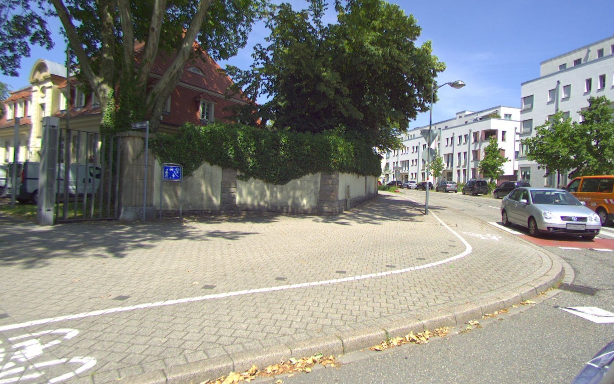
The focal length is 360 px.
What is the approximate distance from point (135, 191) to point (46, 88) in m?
20.6

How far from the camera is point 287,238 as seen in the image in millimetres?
8844

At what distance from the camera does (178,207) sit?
13.3 meters

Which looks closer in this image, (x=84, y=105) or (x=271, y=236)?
(x=271, y=236)

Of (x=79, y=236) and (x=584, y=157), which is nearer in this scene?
(x=79, y=236)

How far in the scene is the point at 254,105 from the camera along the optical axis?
18.7m

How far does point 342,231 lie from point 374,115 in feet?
38.1

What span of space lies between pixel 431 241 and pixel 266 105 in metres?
11.5

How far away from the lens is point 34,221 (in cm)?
1086

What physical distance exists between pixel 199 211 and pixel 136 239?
5374 mm

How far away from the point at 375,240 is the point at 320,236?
1392mm

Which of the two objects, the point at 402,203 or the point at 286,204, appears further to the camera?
the point at 402,203

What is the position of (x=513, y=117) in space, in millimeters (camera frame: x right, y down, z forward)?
(32122, -11128, 56803)

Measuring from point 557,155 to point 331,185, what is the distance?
21.3m

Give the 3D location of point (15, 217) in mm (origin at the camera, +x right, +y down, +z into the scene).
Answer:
(-9463, 806, 11844)

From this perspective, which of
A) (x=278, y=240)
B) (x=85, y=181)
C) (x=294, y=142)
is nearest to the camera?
(x=278, y=240)

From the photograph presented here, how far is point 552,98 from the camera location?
42.3 metres

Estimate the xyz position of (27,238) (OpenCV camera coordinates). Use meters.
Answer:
(-6.17, 0.99, 8.05)

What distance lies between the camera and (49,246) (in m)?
7.21

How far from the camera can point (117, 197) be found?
12.4 metres

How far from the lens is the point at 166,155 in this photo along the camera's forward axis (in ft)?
42.6

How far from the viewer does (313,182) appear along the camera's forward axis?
14.6m

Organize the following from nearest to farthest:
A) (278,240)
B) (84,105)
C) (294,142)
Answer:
(278,240) < (294,142) < (84,105)
